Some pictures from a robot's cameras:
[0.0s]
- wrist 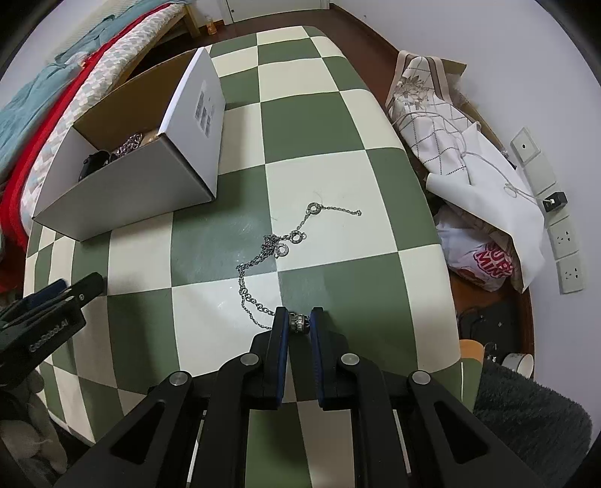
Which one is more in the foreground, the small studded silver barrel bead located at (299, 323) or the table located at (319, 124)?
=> small studded silver barrel bead
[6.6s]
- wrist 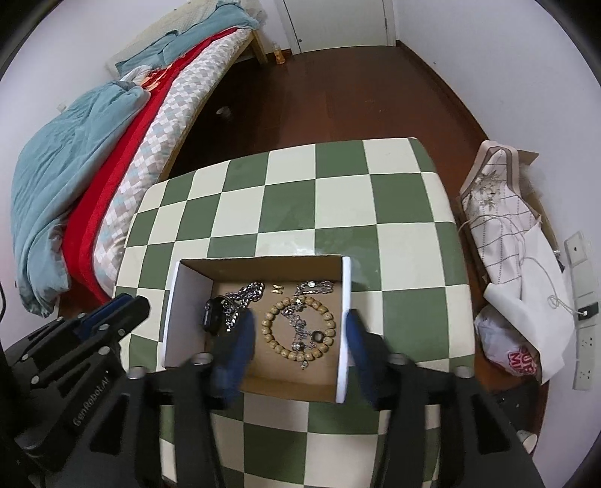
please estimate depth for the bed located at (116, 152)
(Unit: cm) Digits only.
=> 49.4
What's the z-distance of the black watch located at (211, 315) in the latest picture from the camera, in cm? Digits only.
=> 24.0
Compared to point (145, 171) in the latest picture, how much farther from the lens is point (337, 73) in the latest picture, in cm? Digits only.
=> 71.5
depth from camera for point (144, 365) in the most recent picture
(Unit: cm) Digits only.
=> 27.0
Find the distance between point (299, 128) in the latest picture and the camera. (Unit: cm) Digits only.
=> 101.9
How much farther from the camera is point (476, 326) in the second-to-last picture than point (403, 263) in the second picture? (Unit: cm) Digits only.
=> 23.2
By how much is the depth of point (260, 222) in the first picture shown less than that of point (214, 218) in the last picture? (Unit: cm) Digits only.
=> 18.4
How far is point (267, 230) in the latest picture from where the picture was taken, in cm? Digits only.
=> 29.9
